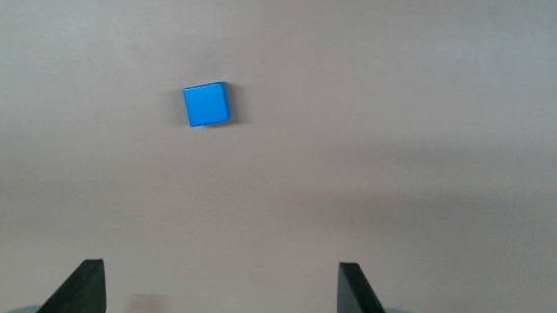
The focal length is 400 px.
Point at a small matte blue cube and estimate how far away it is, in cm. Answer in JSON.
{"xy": [206, 101], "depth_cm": 49.8}
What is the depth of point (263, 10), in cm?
52.8
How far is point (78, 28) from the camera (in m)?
0.542
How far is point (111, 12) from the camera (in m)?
0.538
